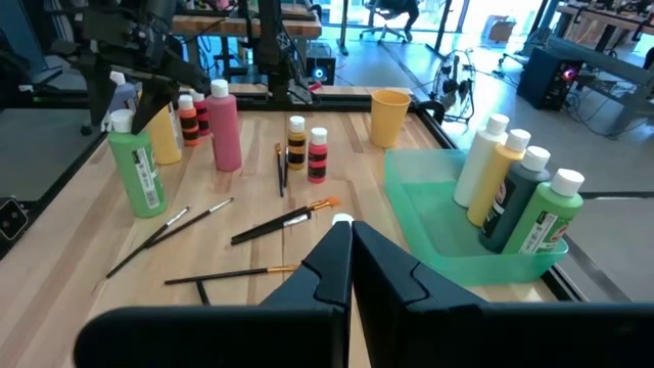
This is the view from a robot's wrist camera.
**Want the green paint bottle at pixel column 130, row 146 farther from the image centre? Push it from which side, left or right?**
right

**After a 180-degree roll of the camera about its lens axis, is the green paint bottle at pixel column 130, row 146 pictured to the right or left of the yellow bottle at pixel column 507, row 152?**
right

